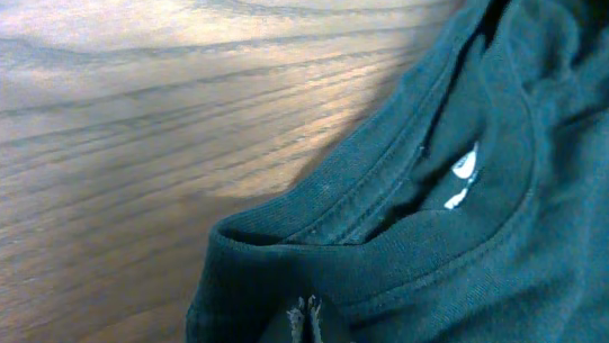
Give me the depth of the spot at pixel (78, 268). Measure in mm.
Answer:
95 mm
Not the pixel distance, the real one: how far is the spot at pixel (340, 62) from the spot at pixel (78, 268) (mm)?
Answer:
115 mm
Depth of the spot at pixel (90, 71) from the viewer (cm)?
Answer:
12.5 cm
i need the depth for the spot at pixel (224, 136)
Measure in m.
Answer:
0.122 m
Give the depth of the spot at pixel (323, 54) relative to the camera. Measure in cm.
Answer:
14.9 cm
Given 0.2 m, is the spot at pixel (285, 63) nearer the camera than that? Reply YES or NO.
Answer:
YES
